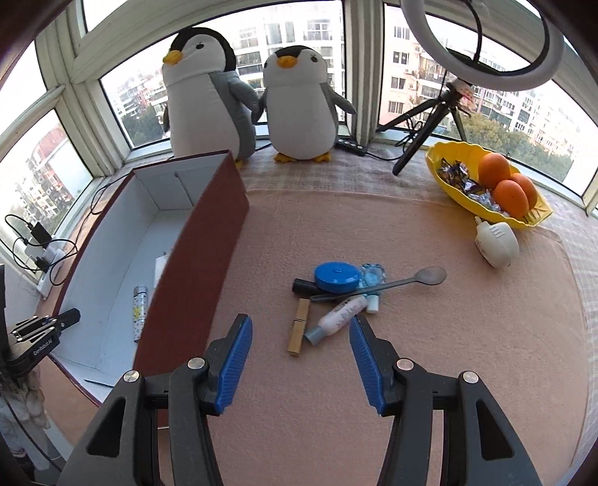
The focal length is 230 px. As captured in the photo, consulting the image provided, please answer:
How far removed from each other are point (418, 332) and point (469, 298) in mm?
90

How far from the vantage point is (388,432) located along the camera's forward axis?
0.167m

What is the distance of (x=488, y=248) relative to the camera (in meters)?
0.231

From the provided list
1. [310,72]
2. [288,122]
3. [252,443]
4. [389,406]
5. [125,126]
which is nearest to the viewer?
[389,406]

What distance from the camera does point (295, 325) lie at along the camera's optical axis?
0.227 metres

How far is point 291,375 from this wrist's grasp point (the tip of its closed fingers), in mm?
113

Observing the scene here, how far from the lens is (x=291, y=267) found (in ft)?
0.911

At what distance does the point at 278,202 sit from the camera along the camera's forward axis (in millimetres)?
340

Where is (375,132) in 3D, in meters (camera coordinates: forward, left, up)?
(0.401, -0.153, 0.260)

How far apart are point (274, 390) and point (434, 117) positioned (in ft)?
1.470

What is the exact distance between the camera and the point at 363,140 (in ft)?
1.324

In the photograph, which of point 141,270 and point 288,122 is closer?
point 141,270

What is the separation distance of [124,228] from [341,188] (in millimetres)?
353

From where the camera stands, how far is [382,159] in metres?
0.386

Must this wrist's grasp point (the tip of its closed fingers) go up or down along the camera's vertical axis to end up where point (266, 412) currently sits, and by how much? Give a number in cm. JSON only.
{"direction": "down", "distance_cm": 11.4}

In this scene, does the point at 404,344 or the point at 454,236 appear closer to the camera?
the point at 404,344

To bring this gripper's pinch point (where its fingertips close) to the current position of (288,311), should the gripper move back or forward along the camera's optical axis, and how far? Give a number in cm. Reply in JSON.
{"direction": "forward", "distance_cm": 11.9}

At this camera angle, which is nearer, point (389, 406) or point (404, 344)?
point (389, 406)

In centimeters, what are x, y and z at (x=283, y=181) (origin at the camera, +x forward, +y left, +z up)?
(37.0, 2.8, 13.1)

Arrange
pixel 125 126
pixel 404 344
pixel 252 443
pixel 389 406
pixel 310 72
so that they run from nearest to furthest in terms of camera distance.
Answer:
pixel 389 406 → pixel 252 443 → pixel 404 344 → pixel 310 72 → pixel 125 126

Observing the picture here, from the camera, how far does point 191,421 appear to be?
0.048 meters

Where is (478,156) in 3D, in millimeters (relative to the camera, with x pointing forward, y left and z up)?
(331, -367, 213)

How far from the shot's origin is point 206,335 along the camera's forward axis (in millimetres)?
233

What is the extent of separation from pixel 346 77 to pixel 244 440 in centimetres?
57.0

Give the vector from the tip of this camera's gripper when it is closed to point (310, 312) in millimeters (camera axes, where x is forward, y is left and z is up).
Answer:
(113, -10, -20)

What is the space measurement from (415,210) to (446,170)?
0.103 metres

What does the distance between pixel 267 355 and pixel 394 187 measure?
312 mm
